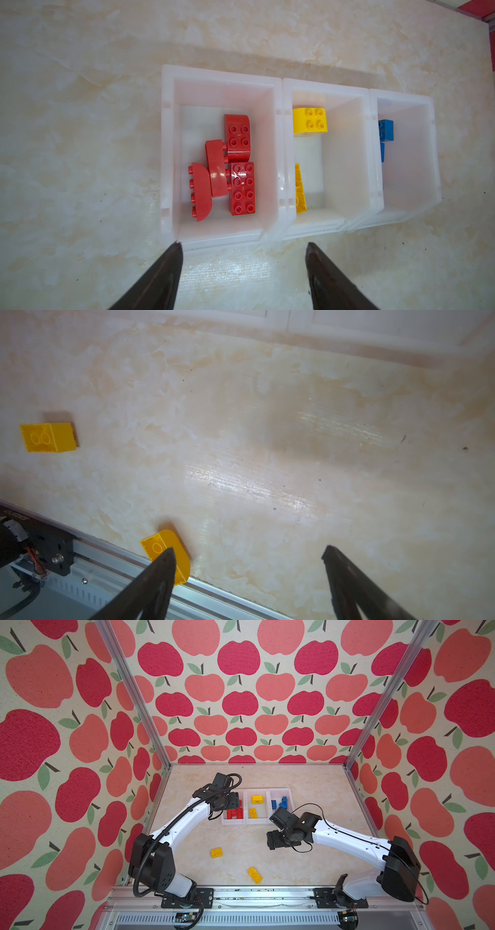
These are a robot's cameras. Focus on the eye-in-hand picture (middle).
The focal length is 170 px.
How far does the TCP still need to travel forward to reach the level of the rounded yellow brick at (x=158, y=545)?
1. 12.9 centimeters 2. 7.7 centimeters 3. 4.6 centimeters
2. 7.7 centimeters
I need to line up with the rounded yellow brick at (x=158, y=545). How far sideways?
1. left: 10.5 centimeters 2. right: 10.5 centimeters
1. left: 10.5 centimeters
